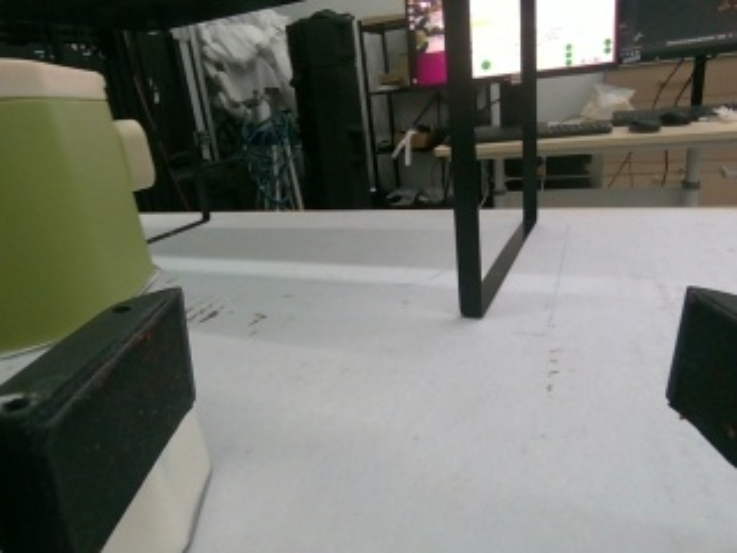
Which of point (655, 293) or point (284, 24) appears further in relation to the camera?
point (284, 24)

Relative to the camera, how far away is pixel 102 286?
0.108m

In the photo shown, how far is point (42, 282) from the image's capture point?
0.098m

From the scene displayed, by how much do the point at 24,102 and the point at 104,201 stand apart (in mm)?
26

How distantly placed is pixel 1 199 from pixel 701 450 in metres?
0.191

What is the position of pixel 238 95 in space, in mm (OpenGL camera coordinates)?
(-691, 963, -2679)

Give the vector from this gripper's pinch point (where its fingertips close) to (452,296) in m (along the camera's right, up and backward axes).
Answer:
(0.036, -0.005, -0.175)

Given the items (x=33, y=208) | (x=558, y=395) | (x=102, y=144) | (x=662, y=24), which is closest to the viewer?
(x=33, y=208)

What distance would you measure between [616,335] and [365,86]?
2830mm

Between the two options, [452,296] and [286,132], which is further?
[286,132]

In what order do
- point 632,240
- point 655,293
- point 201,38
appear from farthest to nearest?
1. point 201,38
2. point 632,240
3. point 655,293

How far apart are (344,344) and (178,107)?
2.420 metres

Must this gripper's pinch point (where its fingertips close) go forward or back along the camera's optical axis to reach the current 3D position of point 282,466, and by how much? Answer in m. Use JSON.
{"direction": "forward", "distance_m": 0.056}

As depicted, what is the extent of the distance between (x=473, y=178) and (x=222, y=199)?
202.8cm

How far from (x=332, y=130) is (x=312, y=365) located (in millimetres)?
2421

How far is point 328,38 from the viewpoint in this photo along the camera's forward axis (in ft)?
7.863

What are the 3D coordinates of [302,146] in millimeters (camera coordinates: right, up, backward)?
(-340, 679, -2621)

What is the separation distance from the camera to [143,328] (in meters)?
0.077

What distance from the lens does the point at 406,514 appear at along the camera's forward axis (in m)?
0.142

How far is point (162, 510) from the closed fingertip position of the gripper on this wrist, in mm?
84

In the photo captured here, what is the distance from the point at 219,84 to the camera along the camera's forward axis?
2590mm

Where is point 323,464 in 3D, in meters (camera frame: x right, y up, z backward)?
(-0.015, -0.063, -0.167)

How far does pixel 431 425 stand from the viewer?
0.588 feet

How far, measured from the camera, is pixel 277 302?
310mm

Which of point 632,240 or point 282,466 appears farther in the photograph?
point 632,240

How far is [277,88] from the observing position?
2.764 meters

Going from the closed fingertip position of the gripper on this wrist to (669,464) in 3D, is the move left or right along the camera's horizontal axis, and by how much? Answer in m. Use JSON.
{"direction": "right", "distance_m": 0.078}
